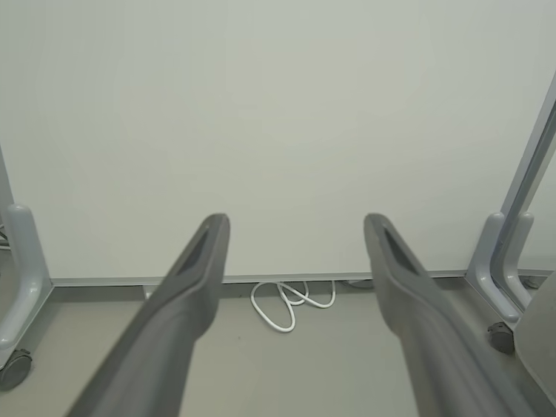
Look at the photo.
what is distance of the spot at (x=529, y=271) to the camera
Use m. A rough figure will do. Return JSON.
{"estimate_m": 0.87}
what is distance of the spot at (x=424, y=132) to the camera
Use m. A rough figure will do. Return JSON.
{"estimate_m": 0.66}
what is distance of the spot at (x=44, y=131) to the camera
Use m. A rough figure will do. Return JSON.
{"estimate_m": 0.60}
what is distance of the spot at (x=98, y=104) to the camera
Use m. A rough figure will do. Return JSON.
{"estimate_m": 0.59}
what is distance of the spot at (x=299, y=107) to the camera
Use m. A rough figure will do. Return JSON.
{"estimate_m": 0.62}
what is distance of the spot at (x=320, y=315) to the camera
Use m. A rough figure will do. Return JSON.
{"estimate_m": 0.80}
